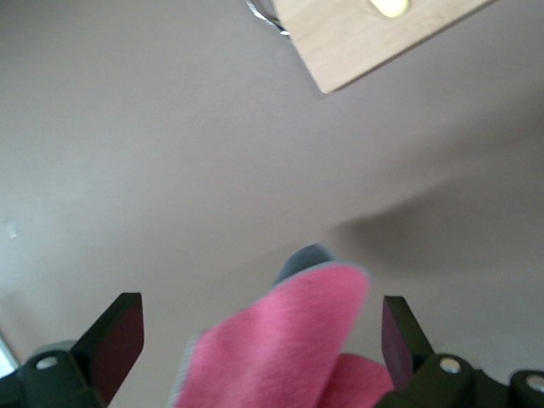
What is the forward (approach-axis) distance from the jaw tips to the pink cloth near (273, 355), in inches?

1.3

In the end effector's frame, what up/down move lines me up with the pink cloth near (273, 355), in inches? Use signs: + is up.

-1.7

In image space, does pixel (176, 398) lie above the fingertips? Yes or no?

No.

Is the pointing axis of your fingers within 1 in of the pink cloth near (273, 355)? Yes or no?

No.

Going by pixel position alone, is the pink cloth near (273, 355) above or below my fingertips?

Below.

